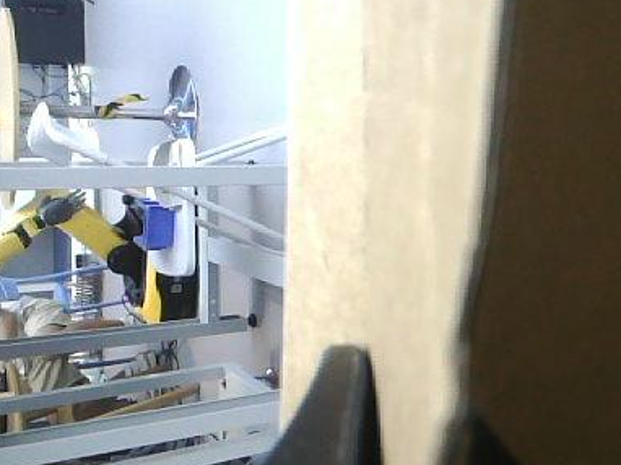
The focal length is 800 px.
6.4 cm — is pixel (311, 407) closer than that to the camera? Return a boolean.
false
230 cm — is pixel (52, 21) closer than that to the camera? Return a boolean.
false
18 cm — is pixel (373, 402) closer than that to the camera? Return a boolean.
true
